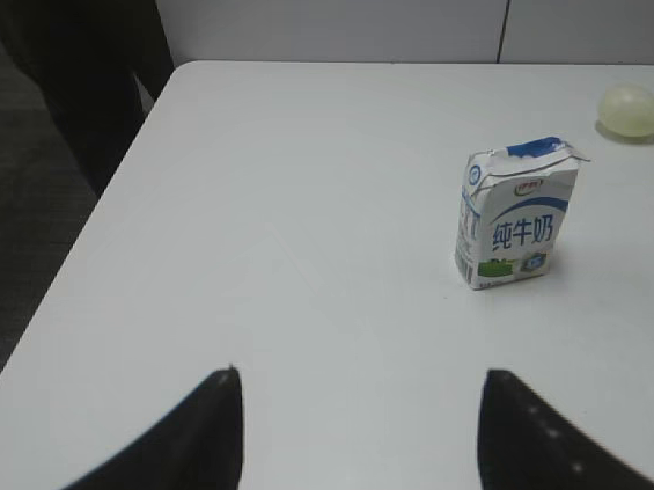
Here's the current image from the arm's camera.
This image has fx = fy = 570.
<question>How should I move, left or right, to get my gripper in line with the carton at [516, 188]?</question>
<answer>Right.</answer>
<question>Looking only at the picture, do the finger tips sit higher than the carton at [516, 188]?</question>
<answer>No.</answer>
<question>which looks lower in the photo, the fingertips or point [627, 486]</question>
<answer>Point [627, 486].</answer>
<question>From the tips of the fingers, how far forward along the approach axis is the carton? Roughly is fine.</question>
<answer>0.28 meters.</answer>
